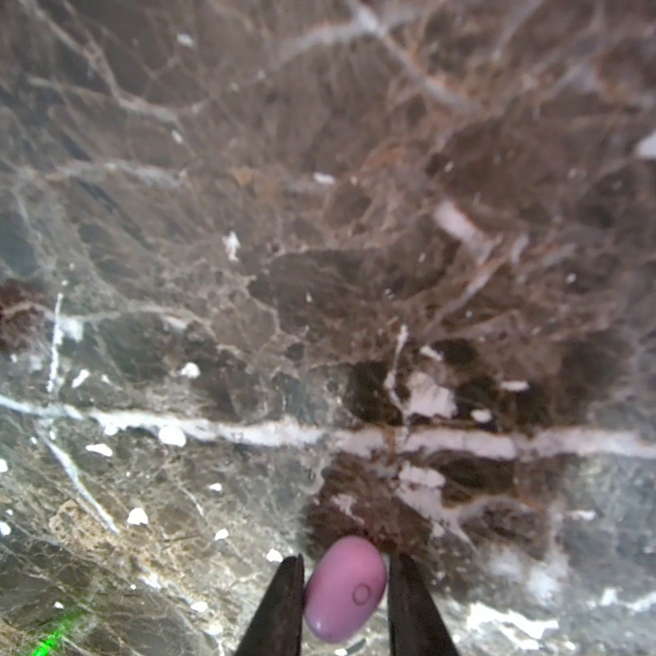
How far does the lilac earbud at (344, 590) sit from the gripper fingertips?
Measured from the fingertips, the lilac earbud at (344, 590) is 0.4in away.
